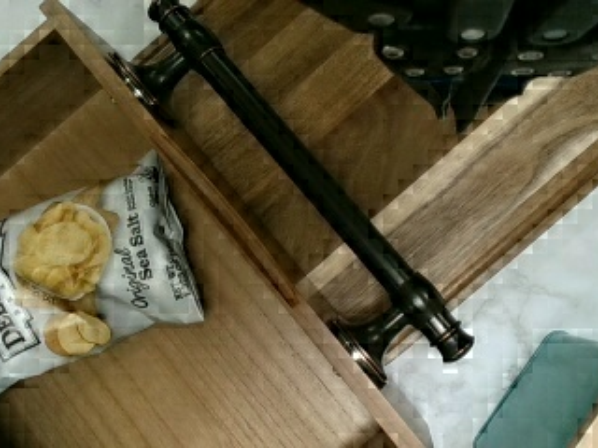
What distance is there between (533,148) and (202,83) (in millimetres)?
257

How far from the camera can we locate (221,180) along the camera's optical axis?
0.423 m

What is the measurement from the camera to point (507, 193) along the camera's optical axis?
1.383 ft

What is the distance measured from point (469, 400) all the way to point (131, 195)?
0.285 m

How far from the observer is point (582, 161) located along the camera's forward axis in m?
0.416

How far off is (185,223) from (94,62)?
0.415 ft

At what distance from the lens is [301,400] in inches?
16.27

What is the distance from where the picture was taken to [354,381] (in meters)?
0.326

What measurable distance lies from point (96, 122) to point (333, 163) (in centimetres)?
18.5

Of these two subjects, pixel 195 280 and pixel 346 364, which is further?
pixel 195 280

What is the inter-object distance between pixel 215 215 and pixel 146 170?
0.278 feet

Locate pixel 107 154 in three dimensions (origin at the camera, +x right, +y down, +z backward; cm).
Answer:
(-14.5, -5.3, -45.1)

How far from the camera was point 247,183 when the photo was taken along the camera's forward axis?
0.447 m

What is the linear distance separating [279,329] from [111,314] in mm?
116

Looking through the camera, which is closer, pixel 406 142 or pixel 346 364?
pixel 346 364

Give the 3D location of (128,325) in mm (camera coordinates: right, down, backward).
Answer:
(-119, 71, -415)

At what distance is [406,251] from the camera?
0.428 metres

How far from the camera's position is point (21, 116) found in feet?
1.404

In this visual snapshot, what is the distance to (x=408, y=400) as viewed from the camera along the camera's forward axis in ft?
1.371

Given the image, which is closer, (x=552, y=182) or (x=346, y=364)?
(x=346, y=364)

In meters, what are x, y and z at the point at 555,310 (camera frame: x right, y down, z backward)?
(0.191, 0.065, -0.419)
